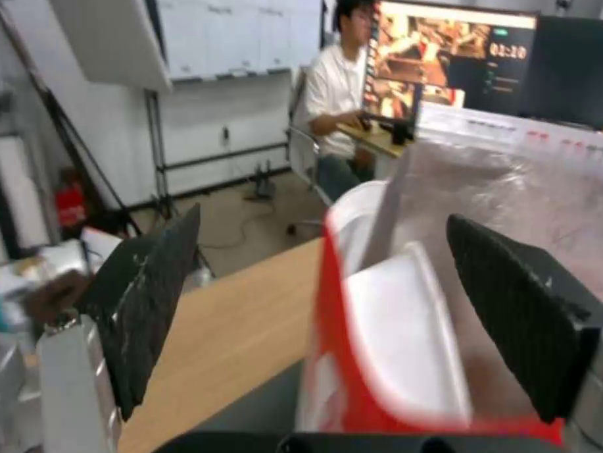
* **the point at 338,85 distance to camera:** 198.6 cm
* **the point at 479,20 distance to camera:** 122.5 cm
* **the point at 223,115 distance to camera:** 291.3 cm
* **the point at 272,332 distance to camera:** 59.6 cm
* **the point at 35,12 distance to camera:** 195.9 cm
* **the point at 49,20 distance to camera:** 200.5 cm
